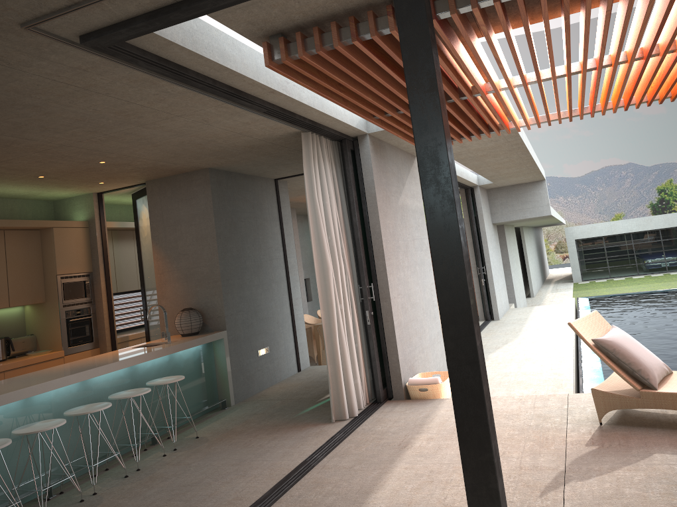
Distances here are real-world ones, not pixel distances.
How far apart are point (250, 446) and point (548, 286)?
26.1 m

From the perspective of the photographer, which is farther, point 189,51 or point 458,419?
point 189,51

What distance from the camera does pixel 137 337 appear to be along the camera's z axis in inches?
346

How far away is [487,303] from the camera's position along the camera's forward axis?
14.1 m

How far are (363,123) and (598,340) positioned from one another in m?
3.25

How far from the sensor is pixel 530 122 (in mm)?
6477

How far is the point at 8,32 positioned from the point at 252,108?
2.08 meters

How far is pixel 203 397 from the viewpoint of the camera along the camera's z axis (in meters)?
7.05

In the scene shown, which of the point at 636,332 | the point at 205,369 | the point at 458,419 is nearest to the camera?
the point at 458,419

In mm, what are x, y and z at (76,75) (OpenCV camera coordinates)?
(-1673, -1138, 3662)

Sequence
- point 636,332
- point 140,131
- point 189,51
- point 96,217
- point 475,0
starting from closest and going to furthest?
point 475,0 < point 189,51 < point 140,131 < point 96,217 < point 636,332

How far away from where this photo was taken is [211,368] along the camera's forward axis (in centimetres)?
726

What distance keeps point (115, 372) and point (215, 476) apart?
5.50ft

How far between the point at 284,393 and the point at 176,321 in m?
1.65

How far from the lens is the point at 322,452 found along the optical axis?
16.7ft

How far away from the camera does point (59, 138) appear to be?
5090 millimetres

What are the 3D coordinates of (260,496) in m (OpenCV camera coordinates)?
(-0.54, 1.70, 4.27)

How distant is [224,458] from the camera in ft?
17.2

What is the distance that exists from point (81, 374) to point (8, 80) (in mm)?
2676

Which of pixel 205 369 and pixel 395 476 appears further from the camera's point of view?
pixel 205 369

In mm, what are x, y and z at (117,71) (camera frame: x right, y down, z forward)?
(-1419, -1170, 3683)

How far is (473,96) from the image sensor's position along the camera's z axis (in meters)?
4.88

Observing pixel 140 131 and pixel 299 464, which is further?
pixel 140 131
